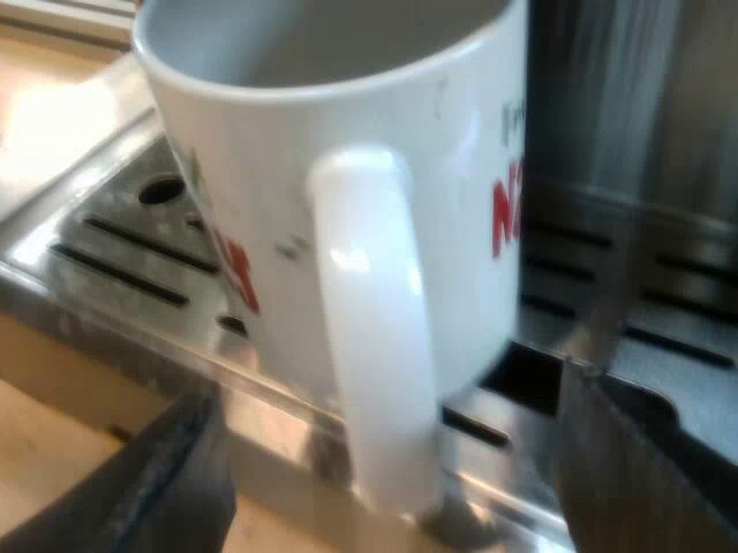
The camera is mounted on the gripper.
Q1. Quick one: depth of the drip tray near 127,248? No need to be exact.
A1. About 25 centimeters.

Q2. Tell me how far into the scene pixel 597,509 sits, measured from the camera. No need to be exact.
A2. About 10 centimeters.

Q3. Tell me the distance from the viewpoint to pixel 36,409. No need to be exact.
A3. About 28 centimeters.

Q4. Kindly provide the distance between pixel 597,509 and the drip tray near 127,248. No need to be exact.
A4. About 20 centimeters.

Q5. Quick check: how far is pixel 36,409 from pixel 316,531? No need to be exact.
A5. About 14 centimeters.

